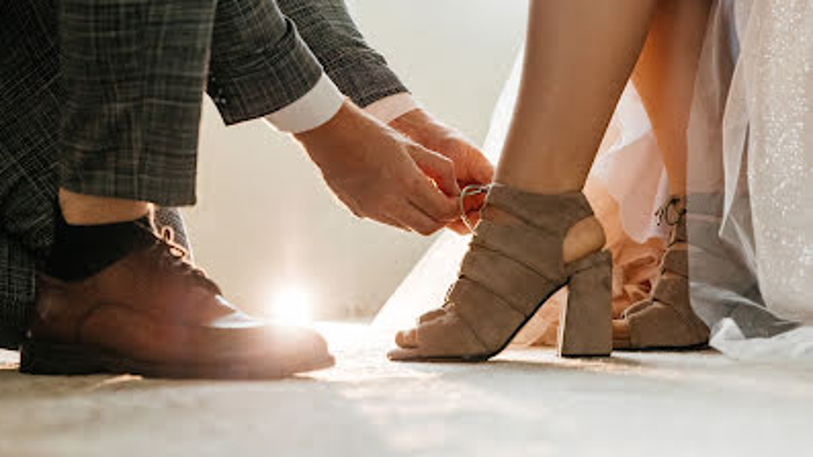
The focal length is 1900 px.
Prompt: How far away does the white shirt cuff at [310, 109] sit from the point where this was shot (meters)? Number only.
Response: 1.80

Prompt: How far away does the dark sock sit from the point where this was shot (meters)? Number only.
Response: 1.68

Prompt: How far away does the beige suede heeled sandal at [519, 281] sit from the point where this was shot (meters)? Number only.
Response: 1.87

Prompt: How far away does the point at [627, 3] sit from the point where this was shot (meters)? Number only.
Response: 1.91

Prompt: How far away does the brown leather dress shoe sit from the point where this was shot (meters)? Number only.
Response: 1.67

